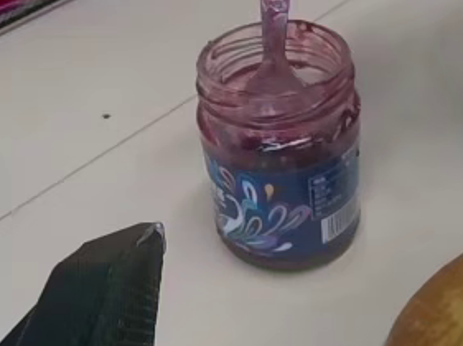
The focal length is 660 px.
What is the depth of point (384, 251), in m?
0.250
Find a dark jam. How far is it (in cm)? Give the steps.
Location: (280, 150)
Edges: (203, 145), (358, 145)
Apparent size = 358 - 203 = 155 px
Real size ≈ 5.2 cm
Distance = focal length × real size / apparent size = 660 × 5.2 / 155 = 22.1 cm
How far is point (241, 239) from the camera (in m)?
0.237
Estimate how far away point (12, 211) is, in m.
0.285
